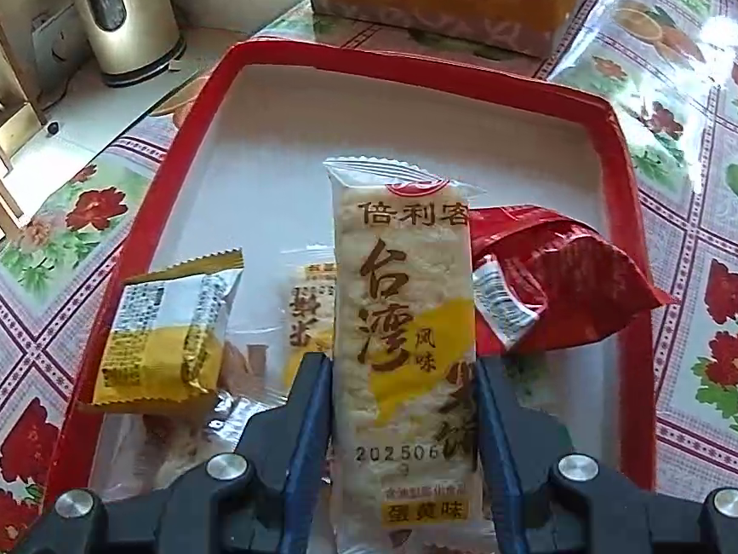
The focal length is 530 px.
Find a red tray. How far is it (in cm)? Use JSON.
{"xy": [622, 168], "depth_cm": 22.8}
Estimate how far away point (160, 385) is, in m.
0.142
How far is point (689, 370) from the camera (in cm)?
21.5
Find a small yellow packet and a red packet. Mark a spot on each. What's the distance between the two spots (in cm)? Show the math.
Small yellow packet: at (171, 330), depth ~ 15.5 cm
Red packet: at (567, 287), depth ~ 16.5 cm
Difference across the image ~ 12.8 cm
Depth difference = 16.5 - 15.5 = 1.0 cm
Total distance = sqrt(difference across the image**2 + depth difference**2) = sqrt(12.8**2 + 1.0**2) = 12.8 cm
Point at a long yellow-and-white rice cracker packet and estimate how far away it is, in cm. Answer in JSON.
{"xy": [405, 338], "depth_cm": 11.7}
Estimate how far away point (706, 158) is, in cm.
30.3
